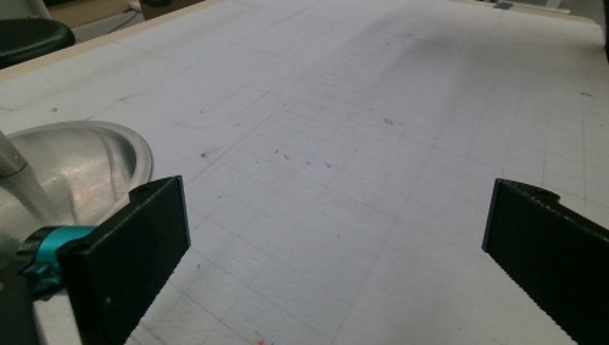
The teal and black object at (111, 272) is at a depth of 6.9 cm.
